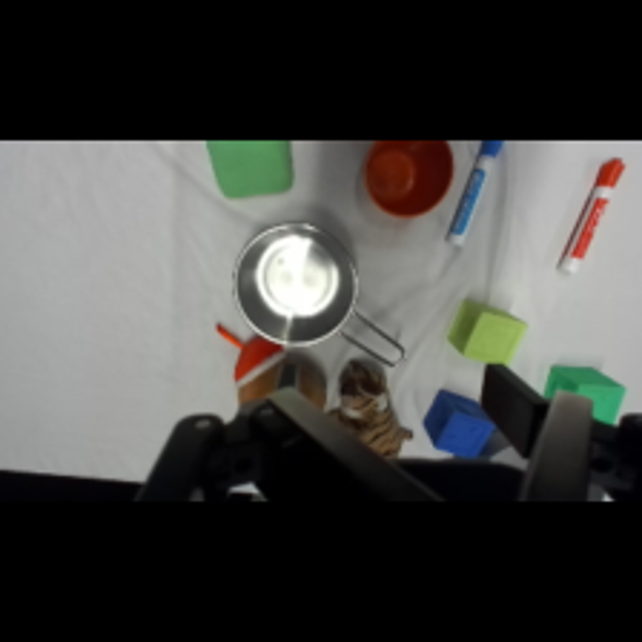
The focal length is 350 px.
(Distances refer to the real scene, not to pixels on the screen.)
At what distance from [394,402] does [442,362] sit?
8.2 centimetres

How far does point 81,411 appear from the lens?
45.7cm

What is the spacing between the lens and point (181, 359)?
0.437 meters

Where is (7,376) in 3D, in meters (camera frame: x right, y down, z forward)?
(-0.403, 0.066, 0.443)

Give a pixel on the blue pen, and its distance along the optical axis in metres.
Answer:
[471,190], 0.368 metres

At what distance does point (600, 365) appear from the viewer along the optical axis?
0.443 meters

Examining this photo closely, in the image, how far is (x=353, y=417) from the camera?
416mm

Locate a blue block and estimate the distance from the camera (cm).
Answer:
[460,422], 41.4 cm

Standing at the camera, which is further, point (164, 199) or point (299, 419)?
point (164, 199)

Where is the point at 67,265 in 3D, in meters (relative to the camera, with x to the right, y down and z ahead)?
(-0.296, -0.070, 0.403)

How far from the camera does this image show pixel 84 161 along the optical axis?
37.2cm

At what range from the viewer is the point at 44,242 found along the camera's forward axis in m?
0.396

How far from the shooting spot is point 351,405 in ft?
1.346

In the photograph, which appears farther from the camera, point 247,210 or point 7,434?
point 7,434

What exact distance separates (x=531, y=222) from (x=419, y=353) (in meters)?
0.196

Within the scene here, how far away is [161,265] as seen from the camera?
404mm

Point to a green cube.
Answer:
(488, 331)

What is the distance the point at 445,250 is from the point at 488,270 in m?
0.058

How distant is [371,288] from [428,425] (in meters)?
0.197

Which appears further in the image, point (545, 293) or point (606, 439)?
point (545, 293)

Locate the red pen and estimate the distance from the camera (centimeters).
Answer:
(588, 216), 37.5 centimeters
